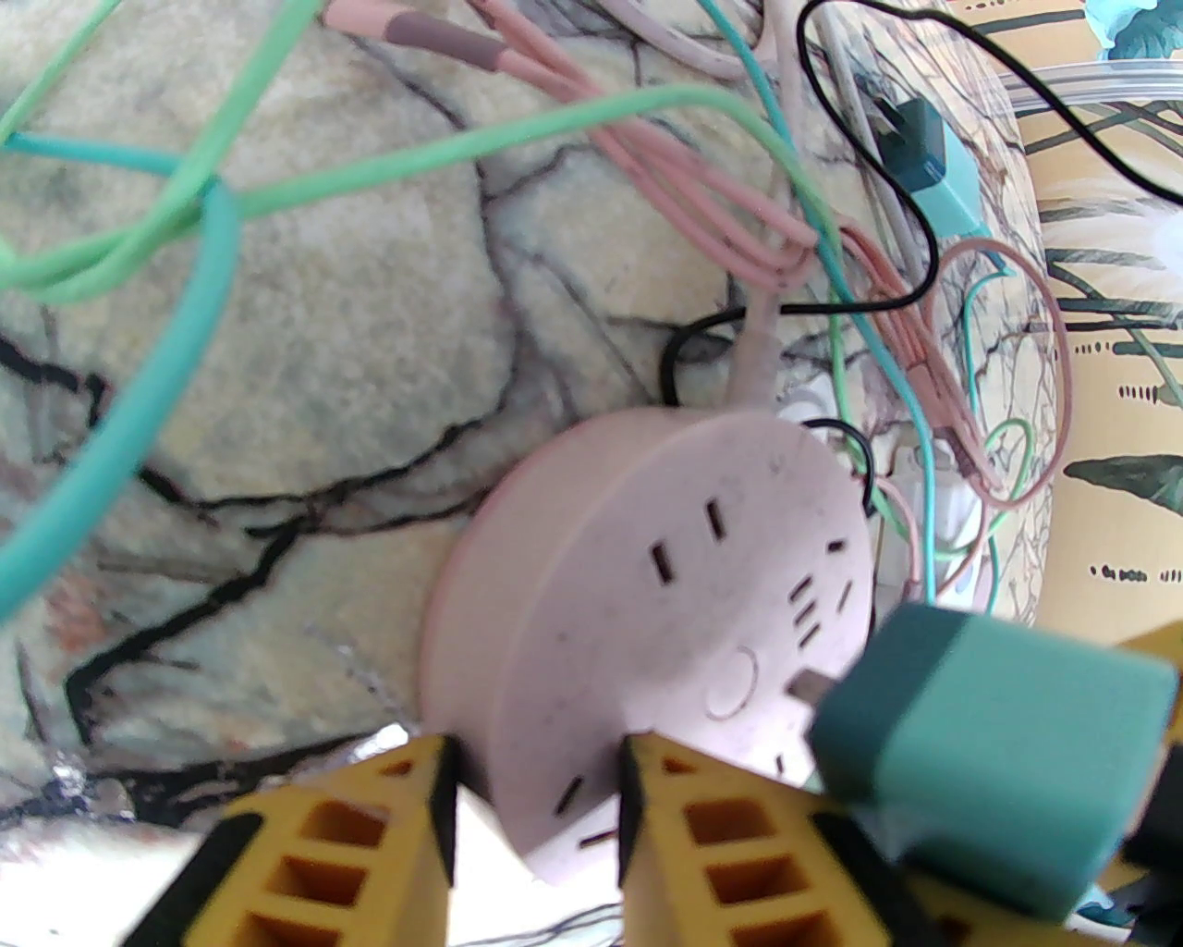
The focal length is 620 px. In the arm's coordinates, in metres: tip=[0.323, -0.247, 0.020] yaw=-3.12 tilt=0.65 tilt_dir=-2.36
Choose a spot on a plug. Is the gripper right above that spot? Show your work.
Plug: pixel (987, 740)
Where the gripper would land: (506, 740)
Offset right in the image ≈ 0.017 m
Offset up in the image ≈ 0.020 m
Image right, in the arm's axes = (cos(yaw), sin(yaw)) = (cos(-3.12), sin(-3.12)) = (-1.000, -0.022)
Image up, in the arm's axes = (-sin(yaw), cos(yaw)) = (0.022, -1.000)
Move = offset right * image right + offset up * image up = 0.017 * (-1.000, -0.022) + 0.020 * (0.022, -1.000) = (-0.017, -0.020) m
Goal = tip + move = (0.323, -0.247) + (-0.017, -0.020) = (0.306, -0.267) m
Distance to move = sqrt((-0.017)^2 + (-0.020)^2) = 0.026 m
Lined up (within 0.02 m)? 0.026 >= 0.02, so no
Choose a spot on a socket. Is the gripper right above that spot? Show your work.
Socket: pixel (648, 573)
Where the gripper would land: (506, 740)
Offset right in the image ≈ 0.017 m
Offset up in the image ≈ 0.029 m
Image right, in the arm's axes = (cos(yaw), sin(yaw)) = (cos(-3.12), sin(-3.12)) = (-1.000, -0.022)
Image up, in the arm's axes = (-sin(yaw), cos(yaw)) = (0.022, -1.000)
Move = offset right * image right + offset up * image up = 0.017 * (-1.000, -0.022) + 0.029 * (0.022, -1.000) = (-0.016, -0.029) m
Goal = tip + move = (0.323, -0.247) + (-0.016, -0.029) = (0.307, -0.276) m
Distance to move = sqrt((-0.016)^2 + (-0.029)^2) = 0.033 m
Lined up (within 0.02 m)? 0.033 >= 0.02, so no
